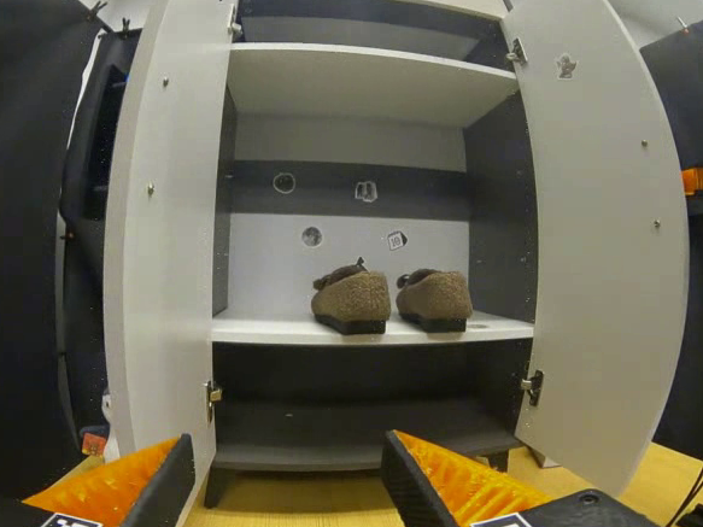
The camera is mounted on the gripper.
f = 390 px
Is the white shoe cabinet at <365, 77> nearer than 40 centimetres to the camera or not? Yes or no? no
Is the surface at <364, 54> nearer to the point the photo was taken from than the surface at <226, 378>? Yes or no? yes
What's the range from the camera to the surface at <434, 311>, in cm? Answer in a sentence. The camera is 46.7 centimetres from the surface at <434, 311>.
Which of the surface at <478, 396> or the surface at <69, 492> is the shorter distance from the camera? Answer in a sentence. The surface at <69, 492> is nearer the lens.
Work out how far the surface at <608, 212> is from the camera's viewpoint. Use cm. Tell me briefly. About 37.5 centimetres from the camera.
